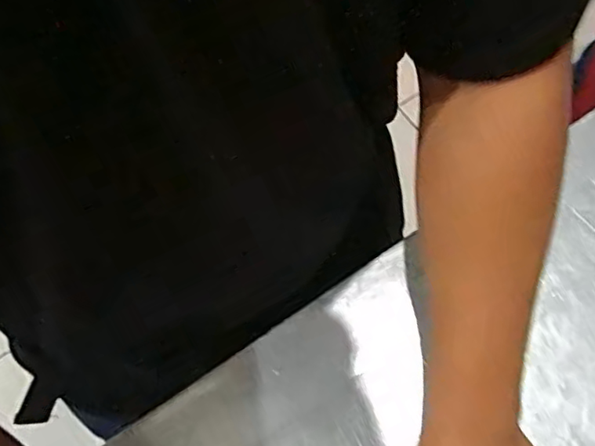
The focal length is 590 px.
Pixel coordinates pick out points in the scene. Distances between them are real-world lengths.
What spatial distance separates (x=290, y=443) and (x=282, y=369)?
4.9 cm

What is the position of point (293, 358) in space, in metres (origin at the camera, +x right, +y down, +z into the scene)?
(-0.002, 0.095, 0.414)

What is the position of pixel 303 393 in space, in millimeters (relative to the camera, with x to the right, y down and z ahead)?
(5, 117, 405)

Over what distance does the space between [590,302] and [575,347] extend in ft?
0.116

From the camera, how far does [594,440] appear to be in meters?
0.357

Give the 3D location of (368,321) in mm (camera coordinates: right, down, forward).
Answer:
(52, 71, 418)

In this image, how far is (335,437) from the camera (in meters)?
0.390

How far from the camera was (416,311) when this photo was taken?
413 millimetres

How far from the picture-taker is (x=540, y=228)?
29.9 cm

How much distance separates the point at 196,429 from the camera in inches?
16.06

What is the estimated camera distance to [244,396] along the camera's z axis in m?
0.410

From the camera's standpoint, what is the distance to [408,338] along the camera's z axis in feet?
1.349

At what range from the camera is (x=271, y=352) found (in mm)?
417

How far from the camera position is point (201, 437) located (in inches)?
15.96

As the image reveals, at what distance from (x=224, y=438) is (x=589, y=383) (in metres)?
0.250

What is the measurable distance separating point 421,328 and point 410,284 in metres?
0.032
